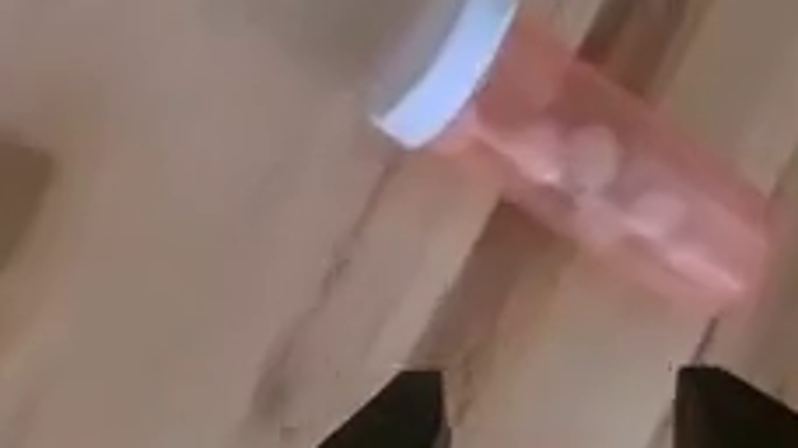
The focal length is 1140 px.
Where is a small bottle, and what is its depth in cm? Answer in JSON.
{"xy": [491, 99], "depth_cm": 14.8}
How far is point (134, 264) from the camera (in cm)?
15.8
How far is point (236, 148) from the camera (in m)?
0.163
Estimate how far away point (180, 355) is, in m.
0.161
